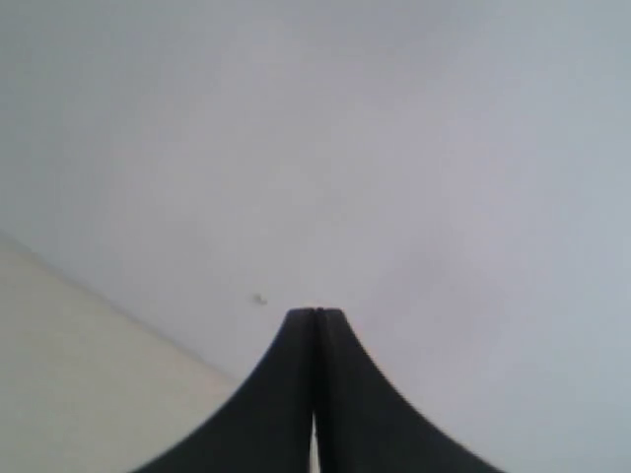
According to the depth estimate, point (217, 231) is nineteen inches from the camera.
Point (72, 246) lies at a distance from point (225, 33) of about ten inches.
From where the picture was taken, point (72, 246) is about nineteen inches away.
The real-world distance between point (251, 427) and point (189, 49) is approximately fifteen inches.
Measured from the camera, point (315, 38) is sixteen inches away.
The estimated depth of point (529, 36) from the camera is seventeen inches.
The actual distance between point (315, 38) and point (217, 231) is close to eight inches.
